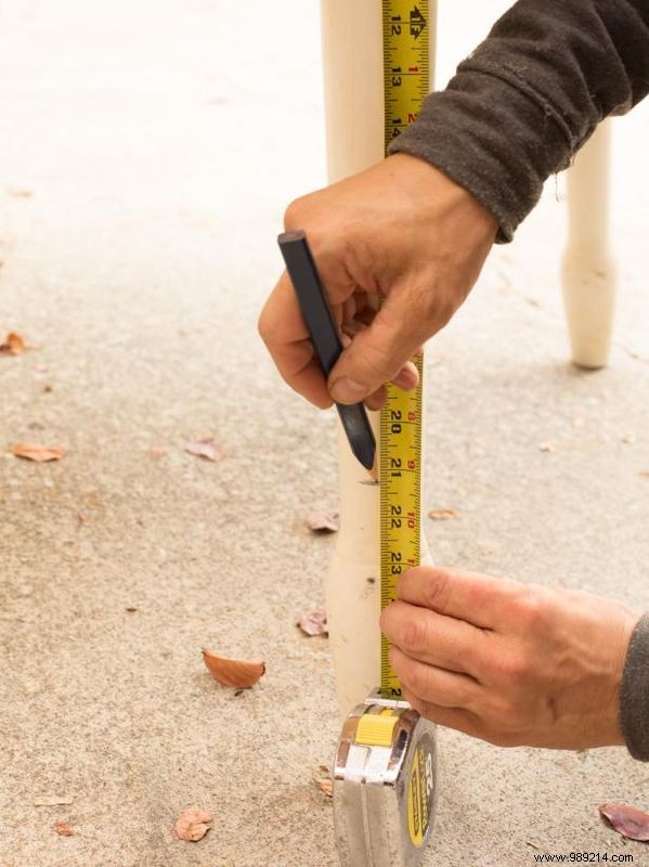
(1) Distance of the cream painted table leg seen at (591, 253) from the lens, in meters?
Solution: 1.698 m.
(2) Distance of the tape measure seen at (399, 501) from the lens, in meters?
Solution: 1.076 m.
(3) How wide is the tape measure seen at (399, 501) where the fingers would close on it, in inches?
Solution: 0.8 in.
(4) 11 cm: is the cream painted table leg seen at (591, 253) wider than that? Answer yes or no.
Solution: No.
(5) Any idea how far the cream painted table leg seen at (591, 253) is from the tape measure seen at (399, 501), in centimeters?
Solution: 68.6 cm.
